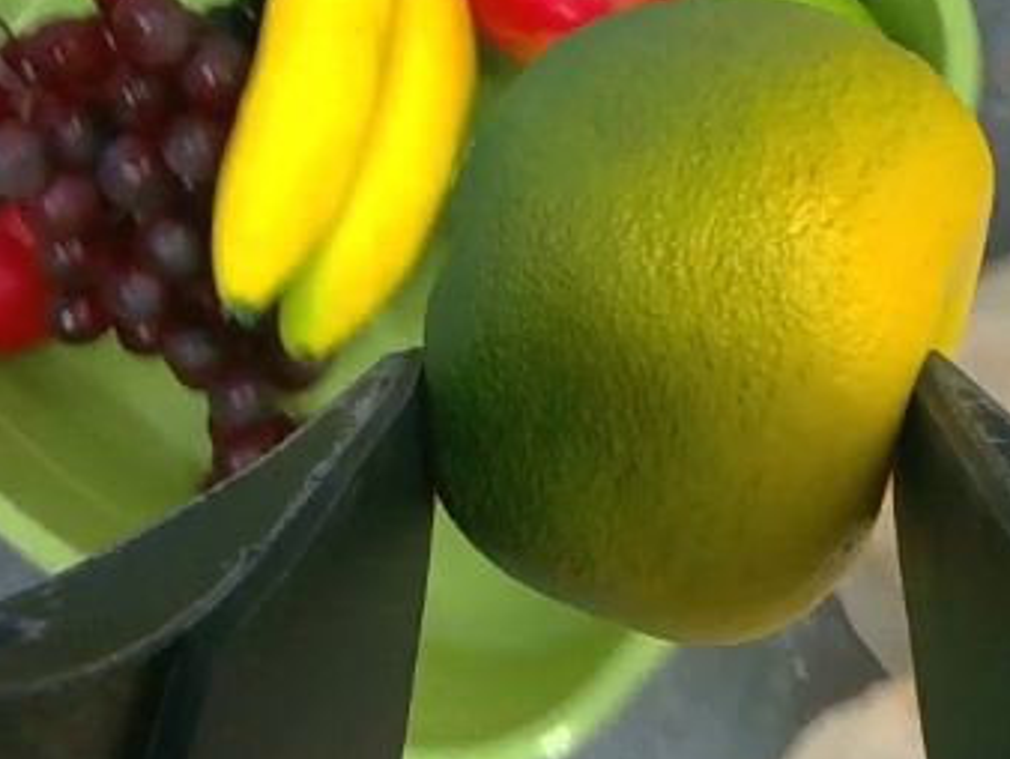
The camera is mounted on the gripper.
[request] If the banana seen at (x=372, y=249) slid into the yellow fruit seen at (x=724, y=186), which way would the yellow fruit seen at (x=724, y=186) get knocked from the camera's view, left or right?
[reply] Right
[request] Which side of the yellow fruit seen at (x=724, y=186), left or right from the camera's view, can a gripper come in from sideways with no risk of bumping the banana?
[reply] Right
